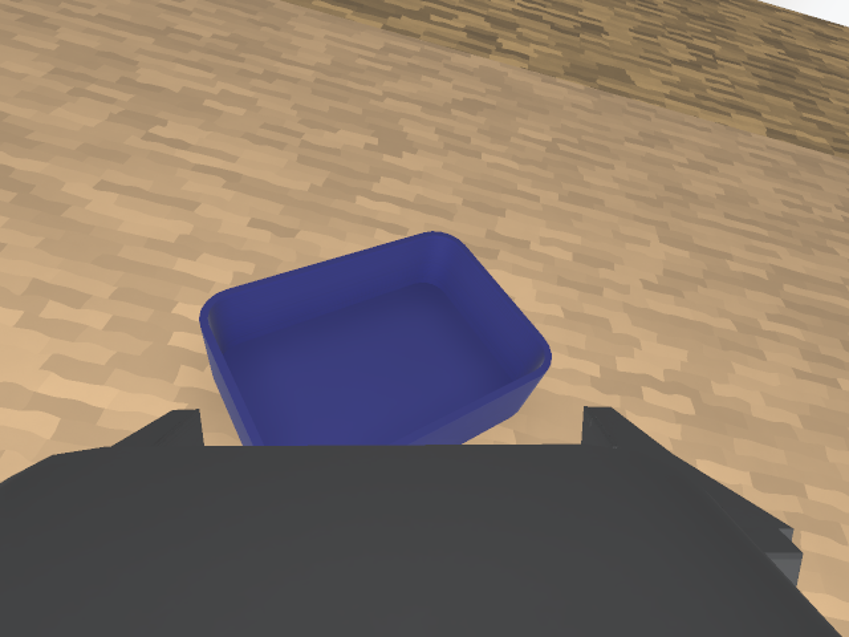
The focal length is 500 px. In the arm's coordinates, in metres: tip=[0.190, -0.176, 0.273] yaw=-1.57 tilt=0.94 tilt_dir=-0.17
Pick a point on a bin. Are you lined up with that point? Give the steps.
Bin: at (373, 349)
Where the gripper would land if lowered straight down: (336, 605)
Gap right in the image ≈ 0.010 m
Gap up in the image ≈ 0.177 m
Image right, in the arm's axes = (cos(yaw), sin(yaw)) = (cos(-1.57), sin(-1.57)) = (0.001, -1.000)
Image up, in the arm's axes = (-sin(yaw), cos(yaw)) = (1.000, 0.001)
Move = gap right · image right + gap up · image up = 0.010 · (0.001, -1.000) + 0.177 · (1.000, 0.001) = (0.177, -0.010) m
Goal = tip + move = (0.190, -0.176) + (0.177, -0.010) = (0.367, -0.186) m
Distance to move = √(0.177² + (-0.010)²) = 0.177 m
Lined up (within 0.02 m)? 0.177 ≥ 0.02, so no
